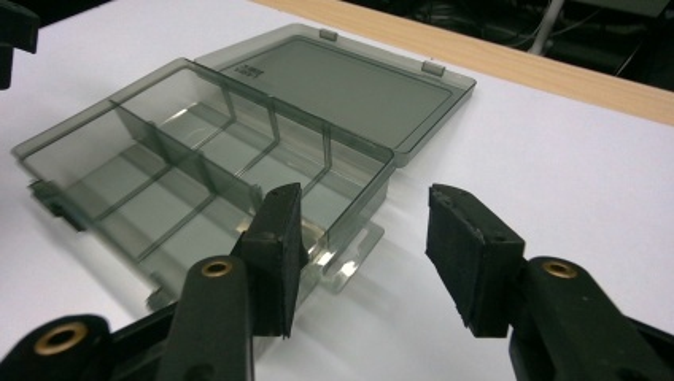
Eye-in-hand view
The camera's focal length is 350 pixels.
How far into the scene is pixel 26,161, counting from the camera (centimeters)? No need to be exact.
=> around 21 centimeters
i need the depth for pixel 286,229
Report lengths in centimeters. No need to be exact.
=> around 8 centimeters
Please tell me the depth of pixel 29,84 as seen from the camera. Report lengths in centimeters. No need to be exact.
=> around 33 centimeters
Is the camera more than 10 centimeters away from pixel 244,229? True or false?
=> true
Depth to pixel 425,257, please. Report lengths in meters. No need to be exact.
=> around 0.20 meters
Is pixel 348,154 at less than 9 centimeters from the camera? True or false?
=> false
